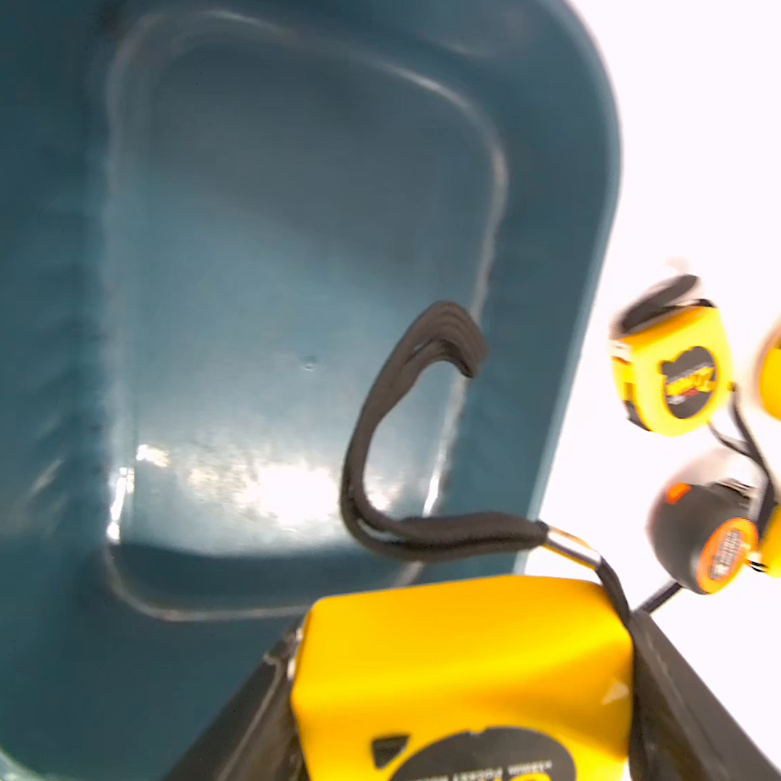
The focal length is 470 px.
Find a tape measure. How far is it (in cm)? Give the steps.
Location: (667, 336)
Opposite edges: (647, 292), (693, 430)
Span in pixels = sqrt((693 - 647)**2 + (430 - 292)**2) = 145 px
True span ~ 7.0 cm
Depth = focal length * true span / span in pixels = 470 * 7.0 / 145 = 22.7 cm
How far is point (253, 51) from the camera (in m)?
0.15
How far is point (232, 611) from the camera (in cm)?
20.5
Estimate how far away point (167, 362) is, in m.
0.17
